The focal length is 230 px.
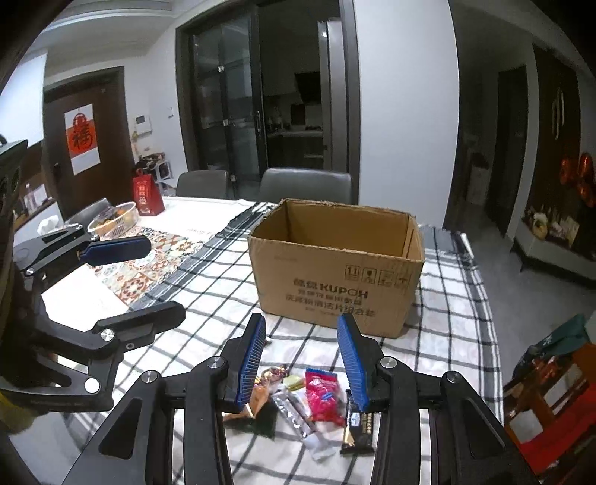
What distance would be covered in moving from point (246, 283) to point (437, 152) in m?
1.299

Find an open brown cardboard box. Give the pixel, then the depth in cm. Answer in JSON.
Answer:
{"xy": [334, 272], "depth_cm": 28.8}

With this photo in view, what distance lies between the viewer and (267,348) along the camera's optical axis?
334mm

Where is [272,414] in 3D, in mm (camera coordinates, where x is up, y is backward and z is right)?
(-196, -237, -37)

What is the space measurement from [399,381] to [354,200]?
152.5 cm

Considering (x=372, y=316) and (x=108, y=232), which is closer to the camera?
(x=372, y=316)

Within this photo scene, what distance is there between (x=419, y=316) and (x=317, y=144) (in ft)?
11.160

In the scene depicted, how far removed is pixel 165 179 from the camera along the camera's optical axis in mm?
1953

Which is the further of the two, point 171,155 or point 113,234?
point 171,155

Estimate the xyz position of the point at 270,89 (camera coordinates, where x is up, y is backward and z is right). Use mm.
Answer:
(2820, -3100, -512)

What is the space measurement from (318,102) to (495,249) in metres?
3.264

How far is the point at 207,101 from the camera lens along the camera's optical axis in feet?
5.098

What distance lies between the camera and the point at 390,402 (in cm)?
6.0

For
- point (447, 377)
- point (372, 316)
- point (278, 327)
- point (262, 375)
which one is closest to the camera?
point (447, 377)

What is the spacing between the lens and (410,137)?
1.113 m

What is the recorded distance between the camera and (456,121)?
36.31 inches

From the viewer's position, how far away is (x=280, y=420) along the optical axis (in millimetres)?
238

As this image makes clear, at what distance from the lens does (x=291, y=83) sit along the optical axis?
2.925 metres
